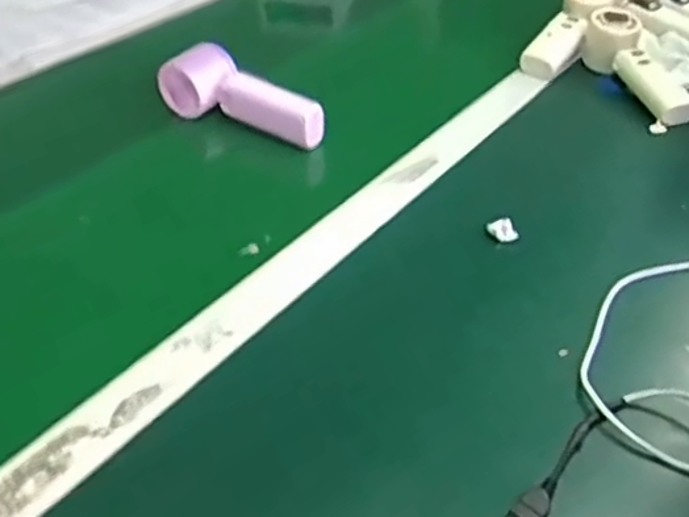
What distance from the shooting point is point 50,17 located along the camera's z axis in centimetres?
93.4

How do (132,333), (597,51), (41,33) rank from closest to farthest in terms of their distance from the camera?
(132,333)
(597,51)
(41,33)

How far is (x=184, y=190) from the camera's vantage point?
77.9cm

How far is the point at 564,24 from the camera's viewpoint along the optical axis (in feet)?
2.816

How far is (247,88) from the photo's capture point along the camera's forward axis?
2.443 feet

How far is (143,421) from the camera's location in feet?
1.654

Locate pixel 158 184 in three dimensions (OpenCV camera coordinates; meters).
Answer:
(-0.172, -0.070, 0.773)

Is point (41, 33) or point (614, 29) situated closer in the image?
point (614, 29)

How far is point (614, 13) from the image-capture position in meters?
0.819

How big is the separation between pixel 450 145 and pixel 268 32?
0.655 m

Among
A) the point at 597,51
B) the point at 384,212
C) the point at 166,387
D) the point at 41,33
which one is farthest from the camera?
the point at 41,33

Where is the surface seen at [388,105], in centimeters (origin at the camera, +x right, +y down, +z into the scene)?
(7.9, -27.3, 142.3)

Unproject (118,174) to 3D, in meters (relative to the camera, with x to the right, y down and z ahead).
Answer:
(-0.206, -0.079, 0.766)

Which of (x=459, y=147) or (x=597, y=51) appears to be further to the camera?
(x=597, y=51)

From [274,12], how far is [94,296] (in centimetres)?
68.4

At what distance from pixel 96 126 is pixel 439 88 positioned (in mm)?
792

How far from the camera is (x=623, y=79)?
2.634 feet

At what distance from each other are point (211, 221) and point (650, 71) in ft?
1.517

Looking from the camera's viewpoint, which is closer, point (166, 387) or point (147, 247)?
point (166, 387)

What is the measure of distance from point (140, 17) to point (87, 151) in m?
0.260

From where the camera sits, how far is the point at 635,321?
0.540 meters

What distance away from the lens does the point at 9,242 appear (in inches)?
28.46

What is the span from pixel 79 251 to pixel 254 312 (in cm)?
24.4
